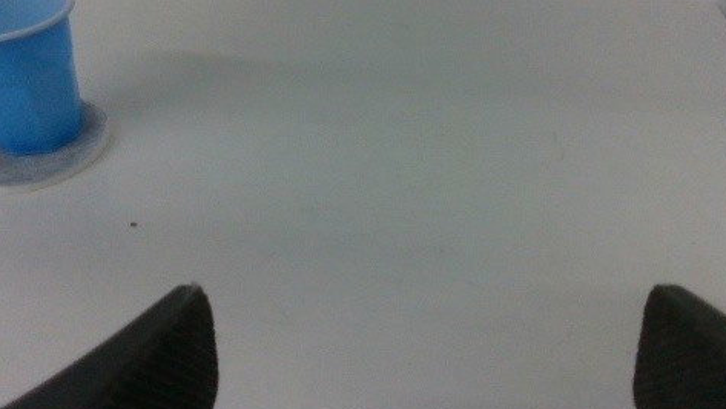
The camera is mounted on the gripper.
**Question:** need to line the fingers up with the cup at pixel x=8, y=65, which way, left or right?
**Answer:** Left

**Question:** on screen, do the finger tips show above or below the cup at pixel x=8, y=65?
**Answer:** Below

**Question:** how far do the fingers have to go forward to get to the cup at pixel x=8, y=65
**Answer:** 23.0 centimeters

